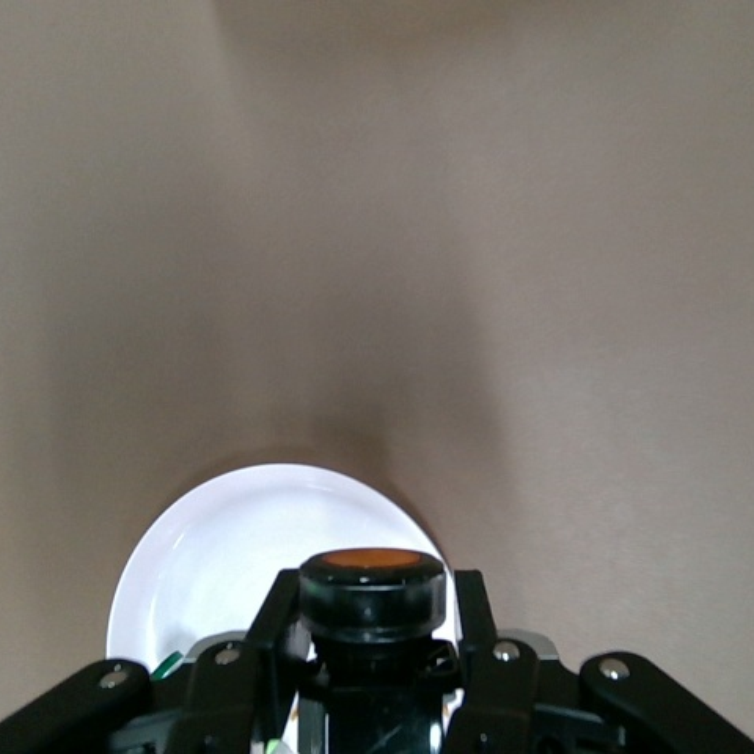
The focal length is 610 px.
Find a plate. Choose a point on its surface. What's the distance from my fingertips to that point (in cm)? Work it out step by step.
Where the fingertips would meet: at (380, 600), depth ≈ 16.4 cm
Plate: at (198, 577), depth ≈ 31.1 cm
Forward = object depth − fingertip depth = 31.1 − 16.4 = 14.7 cm
Right of the fingertips ≈ -10.3 cm
Down from the fingertips ≈ 4.2 cm
Straight-line distance = √(forward² + right² + down²) = √(14.7² + (-10.3)² + 4.2²) = 18.4 cm
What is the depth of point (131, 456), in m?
0.330
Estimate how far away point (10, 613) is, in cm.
33.1
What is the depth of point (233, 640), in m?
0.122
